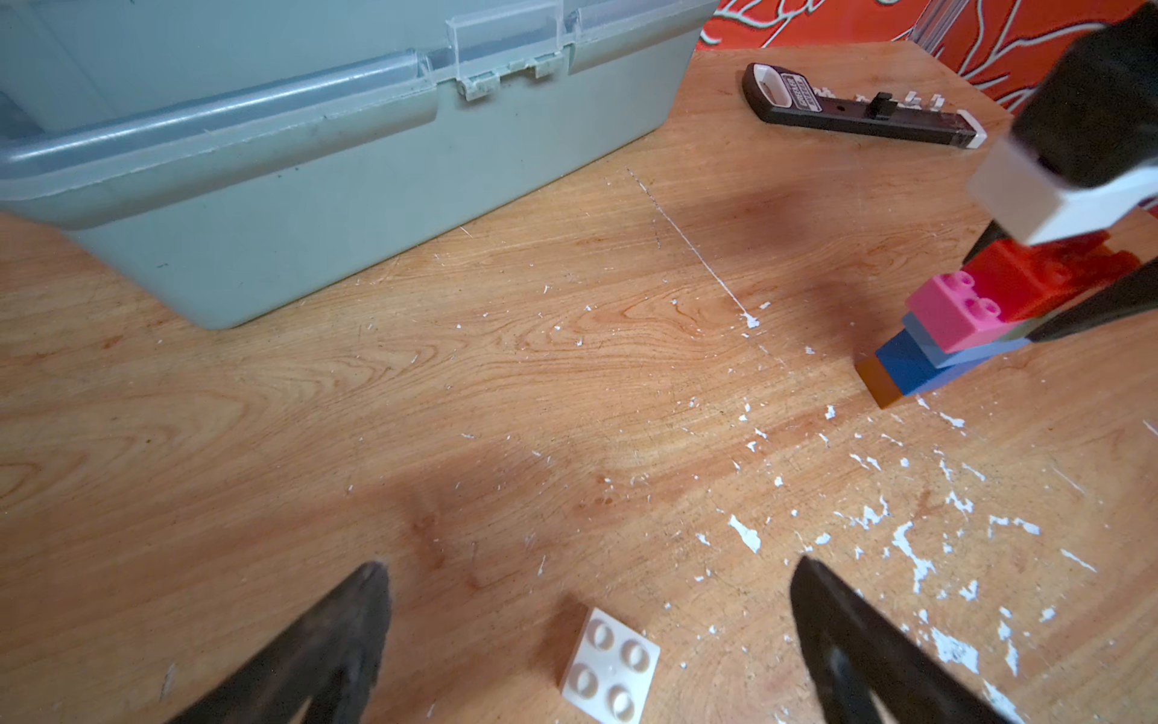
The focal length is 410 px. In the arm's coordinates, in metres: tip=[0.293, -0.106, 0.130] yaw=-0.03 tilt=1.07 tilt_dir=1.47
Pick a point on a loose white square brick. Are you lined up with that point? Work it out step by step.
Loose white square brick: at (611, 667)
Where the gripper would land if it went straight down: (556, 612)
Gap right in the image ≈ 0.023 m
Gap up in the image ≈ -0.018 m
Image right, in the arm's axes = (cos(yaw), sin(yaw)) = (cos(-0.03), sin(-0.03)) = (1.000, -0.030)
Image up, in the arm's axes = (-sin(yaw), cos(yaw)) = (0.030, 1.000)
Move = gap right × image right + gap up × image up = 0.023 × (1.000, -0.030) + (-0.018) × (0.030, 1.000) = (0.022, -0.019) m
Target = tip + move = (0.293, -0.106) + (0.022, -0.019) = (0.315, -0.125) m
Distance to move = √(0.022² + (-0.019)²) = 0.029 m
Lined up (within 0.02 m)? 0.029 ≥ 0.02, so no
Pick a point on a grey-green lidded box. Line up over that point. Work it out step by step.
Grey-green lidded box: at (314, 157)
Where the gripper would land if it went straight down: (556, 612)
Gap right in the image ≈ -0.127 m
Gap up in the image ≈ 0.169 m
Image right, in the arm's axes = (cos(yaw), sin(yaw)) = (cos(-0.03), sin(-0.03)) = (1.000, -0.030)
Image up, in the arm's axes = (-sin(yaw), cos(yaw)) = (0.030, 1.000)
Move = gap right × image right + gap up × image up = -0.127 × (1.000, -0.030) + 0.169 × (0.030, 1.000) = (-0.122, 0.173) m
Target = tip + move = (0.293, -0.106) + (-0.122, 0.173) = (0.171, 0.067) m
Distance to move = √((-0.122)² + 0.173²) = 0.212 m
Lined up before the move (within 0.02 m)? 0.212 ≥ 0.02, so no
